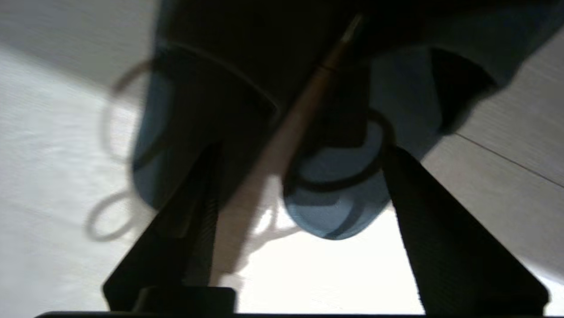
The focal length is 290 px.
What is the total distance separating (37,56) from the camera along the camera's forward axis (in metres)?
0.17

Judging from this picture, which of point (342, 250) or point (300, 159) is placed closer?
point (300, 159)

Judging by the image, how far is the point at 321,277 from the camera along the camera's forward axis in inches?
9.96

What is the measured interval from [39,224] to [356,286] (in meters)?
0.27

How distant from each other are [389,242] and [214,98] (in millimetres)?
177

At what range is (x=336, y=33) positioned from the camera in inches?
6.50

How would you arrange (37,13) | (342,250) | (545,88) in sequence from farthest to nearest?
(342,250), (545,88), (37,13)

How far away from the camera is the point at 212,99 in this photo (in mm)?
180

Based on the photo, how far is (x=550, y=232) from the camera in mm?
238

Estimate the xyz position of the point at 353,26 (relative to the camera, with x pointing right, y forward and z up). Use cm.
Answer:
(4.1, 16.5, 7.6)

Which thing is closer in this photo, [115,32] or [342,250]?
[115,32]

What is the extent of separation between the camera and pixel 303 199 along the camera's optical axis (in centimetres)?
20.3

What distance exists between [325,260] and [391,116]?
0.13 meters

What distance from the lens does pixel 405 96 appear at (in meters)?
0.18

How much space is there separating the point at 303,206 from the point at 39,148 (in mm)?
183

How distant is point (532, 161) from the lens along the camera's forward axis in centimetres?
20.7

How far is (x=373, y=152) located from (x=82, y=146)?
0.20m

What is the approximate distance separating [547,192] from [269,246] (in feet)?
0.72

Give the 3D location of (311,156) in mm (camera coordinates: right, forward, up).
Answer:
(20, 196, 2)

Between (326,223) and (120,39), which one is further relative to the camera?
(326,223)

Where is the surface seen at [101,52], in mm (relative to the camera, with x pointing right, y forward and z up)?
(-105, 167, 62)

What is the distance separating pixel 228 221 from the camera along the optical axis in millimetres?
224

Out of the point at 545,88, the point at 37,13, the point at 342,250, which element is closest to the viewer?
the point at 37,13
